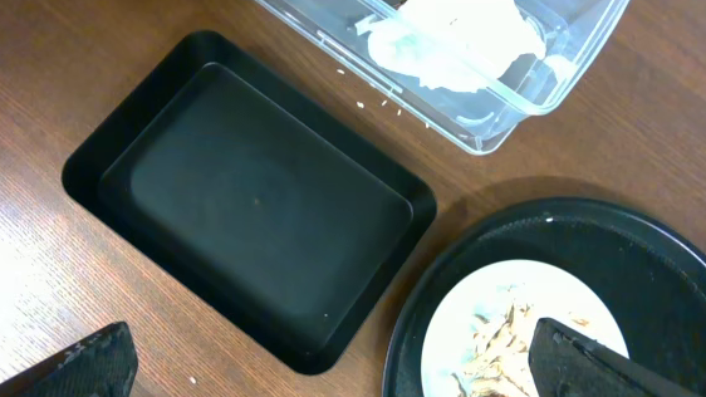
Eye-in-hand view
Behind pixel (x=353, y=333), at a greater camera distance, sits pixel (x=587, y=248), by 61 mm.
The picture puts pixel (x=315, y=98) at a depth of 402 mm.
The distance from the camera to pixel (x=435, y=57) comes out to 359 mm.
From where the picture was taken, pixel (x=344, y=74) is about 411 mm away.
Going straight from pixel (x=344, y=74) to pixel (x=353, y=333) covers 248 mm.
The direct distance between pixel (x=435, y=57) and pixel (x=315, y=98) works out to 119 mm.
